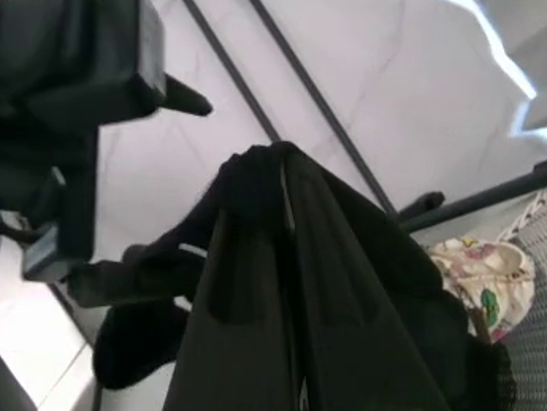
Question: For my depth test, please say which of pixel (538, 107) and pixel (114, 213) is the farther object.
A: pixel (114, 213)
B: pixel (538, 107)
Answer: B: pixel (538, 107)

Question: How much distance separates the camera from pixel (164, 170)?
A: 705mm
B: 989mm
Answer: B: 989mm

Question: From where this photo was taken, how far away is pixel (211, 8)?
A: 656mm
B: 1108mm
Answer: B: 1108mm

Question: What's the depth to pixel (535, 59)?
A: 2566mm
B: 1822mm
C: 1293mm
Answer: C: 1293mm

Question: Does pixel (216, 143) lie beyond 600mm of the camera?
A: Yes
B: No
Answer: A: Yes

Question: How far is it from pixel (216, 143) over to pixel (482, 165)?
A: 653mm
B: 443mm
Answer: A: 653mm

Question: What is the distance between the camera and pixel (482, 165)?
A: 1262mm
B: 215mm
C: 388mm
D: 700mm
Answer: A: 1262mm

